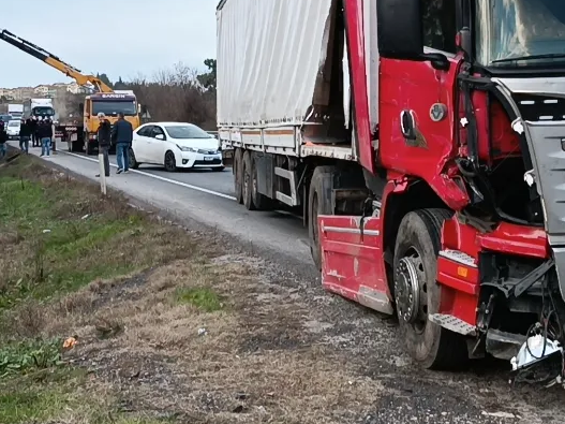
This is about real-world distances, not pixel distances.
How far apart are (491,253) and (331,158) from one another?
4.22m

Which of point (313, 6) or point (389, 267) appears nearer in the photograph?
point (389, 267)

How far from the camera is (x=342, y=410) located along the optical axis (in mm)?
5423

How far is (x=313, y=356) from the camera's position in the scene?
6.72 m

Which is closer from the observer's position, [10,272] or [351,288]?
[351,288]

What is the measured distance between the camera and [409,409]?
17.7 feet

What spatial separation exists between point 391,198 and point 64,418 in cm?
281

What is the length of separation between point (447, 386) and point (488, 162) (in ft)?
5.12

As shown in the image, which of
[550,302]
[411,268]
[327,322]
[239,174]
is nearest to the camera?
[550,302]

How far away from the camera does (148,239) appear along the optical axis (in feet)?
43.2

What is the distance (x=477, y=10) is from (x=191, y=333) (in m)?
3.70

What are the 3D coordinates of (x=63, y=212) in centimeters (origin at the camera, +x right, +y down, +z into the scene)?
(-430, 0, 1854)

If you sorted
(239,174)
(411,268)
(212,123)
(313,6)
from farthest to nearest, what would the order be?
(212,123), (239,174), (313,6), (411,268)

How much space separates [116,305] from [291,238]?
155 inches

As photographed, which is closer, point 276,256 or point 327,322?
point 327,322

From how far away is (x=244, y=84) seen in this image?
598 inches

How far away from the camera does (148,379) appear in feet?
21.2

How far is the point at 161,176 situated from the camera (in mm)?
25655

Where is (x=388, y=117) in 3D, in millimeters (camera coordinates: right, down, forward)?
(779, -693, 6892)

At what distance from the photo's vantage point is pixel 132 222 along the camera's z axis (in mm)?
14876

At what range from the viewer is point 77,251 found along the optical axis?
14.2 m

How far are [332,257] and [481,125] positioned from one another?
11.5ft

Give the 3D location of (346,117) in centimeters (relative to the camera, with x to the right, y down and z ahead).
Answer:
(59, -87, 862)
